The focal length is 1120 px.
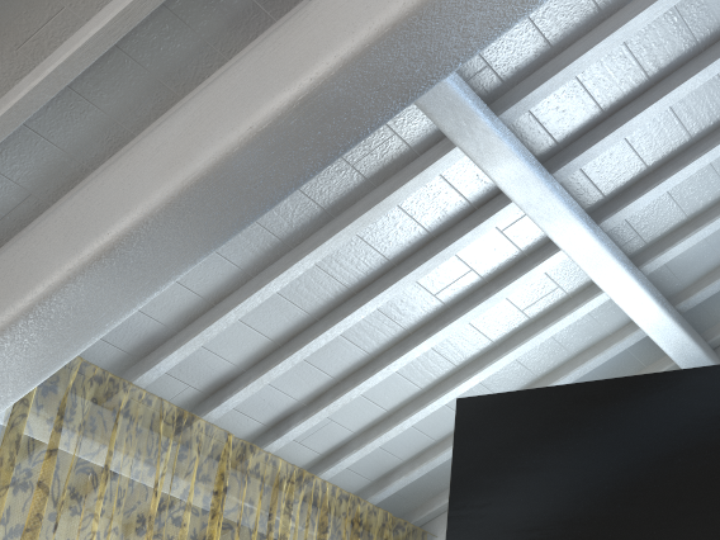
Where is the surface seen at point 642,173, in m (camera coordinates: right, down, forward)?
(1.14, -0.39, 4.57)

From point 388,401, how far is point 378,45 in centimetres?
258

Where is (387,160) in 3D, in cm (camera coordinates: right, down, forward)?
(10, -40, 413)

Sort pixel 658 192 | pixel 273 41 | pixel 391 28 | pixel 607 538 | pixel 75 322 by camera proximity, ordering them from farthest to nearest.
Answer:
1. pixel 658 192
2. pixel 607 538
3. pixel 75 322
4. pixel 273 41
5. pixel 391 28

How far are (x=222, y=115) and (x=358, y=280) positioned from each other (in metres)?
1.52

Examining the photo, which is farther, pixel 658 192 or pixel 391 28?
pixel 658 192

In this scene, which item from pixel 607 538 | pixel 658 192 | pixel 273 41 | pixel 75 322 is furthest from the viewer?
pixel 658 192

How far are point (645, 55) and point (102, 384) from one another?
24.8 feet

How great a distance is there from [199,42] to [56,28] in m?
0.44

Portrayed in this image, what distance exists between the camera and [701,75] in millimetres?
4154

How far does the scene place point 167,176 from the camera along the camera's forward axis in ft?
10.5

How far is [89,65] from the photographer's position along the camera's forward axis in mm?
3417

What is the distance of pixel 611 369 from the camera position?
5591mm

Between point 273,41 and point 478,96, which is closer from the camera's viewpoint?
point 273,41

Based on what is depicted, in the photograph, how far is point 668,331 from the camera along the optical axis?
499cm

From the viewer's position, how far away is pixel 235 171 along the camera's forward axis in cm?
319

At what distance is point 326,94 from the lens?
307 cm

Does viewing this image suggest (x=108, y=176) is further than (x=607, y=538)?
No

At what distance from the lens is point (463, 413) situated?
424 cm

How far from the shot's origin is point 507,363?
519cm

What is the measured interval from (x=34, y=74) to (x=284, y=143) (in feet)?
2.82

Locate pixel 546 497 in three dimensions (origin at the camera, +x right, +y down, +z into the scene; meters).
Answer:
(0.65, 0.79, 3.89)

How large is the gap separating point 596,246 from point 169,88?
5.89ft
